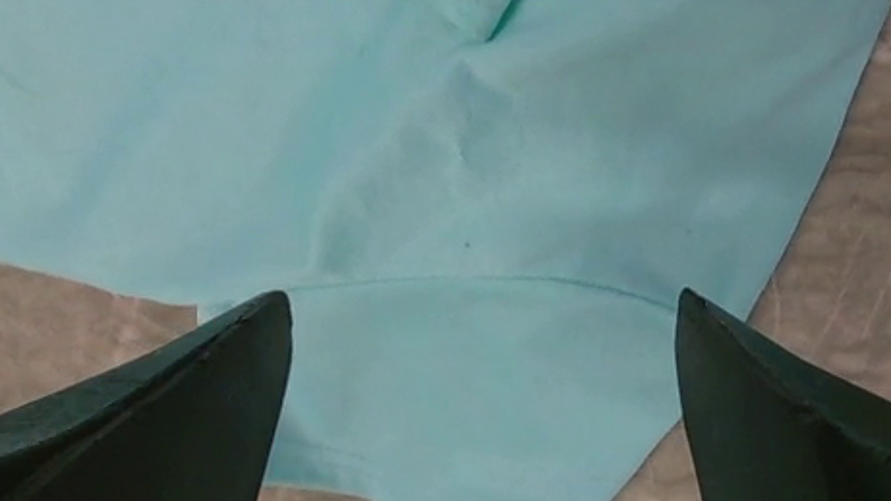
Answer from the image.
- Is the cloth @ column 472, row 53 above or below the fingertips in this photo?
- Above.
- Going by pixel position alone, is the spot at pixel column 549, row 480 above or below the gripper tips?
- Below.
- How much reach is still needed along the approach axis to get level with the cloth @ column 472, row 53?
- 3.7 in.
